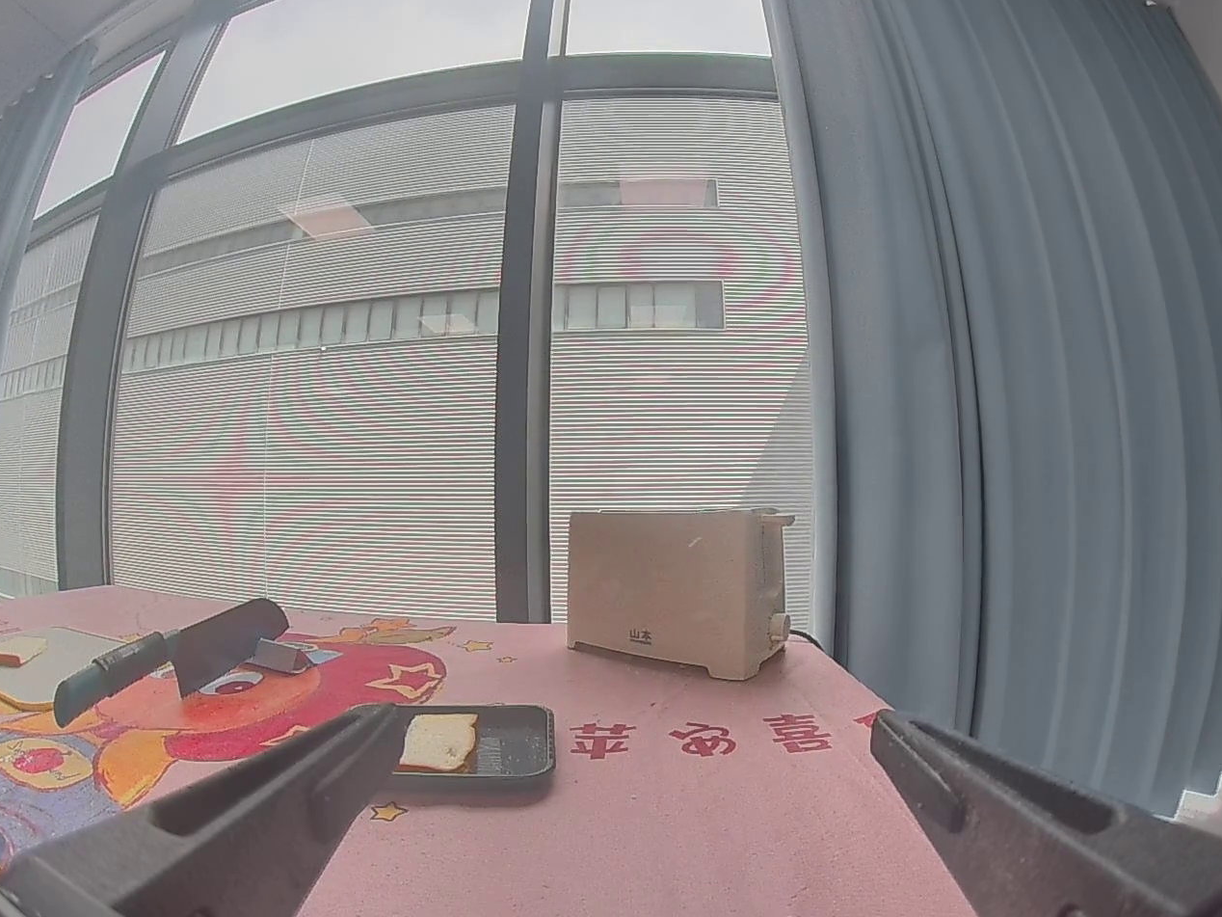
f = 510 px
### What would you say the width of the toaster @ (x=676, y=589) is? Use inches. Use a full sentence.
Side to side, the width of the toaster @ (x=676, y=589) is about 6.0 inches.

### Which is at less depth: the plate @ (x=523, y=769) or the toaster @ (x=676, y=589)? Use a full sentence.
Of the toaster @ (x=676, y=589) and the plate @ (x=523, y=769), the one nearer the lens is the plate.

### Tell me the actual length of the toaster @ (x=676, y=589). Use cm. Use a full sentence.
The actual length of the toaster @ (x=676, y=589) is close to 23.7 centimeters.

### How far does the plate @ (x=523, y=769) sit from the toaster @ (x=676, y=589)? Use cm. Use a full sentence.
Between the toaster @ (x=676, y=589) and the plate @ (x=523, y=769), the distance is 24.3 centimeters.

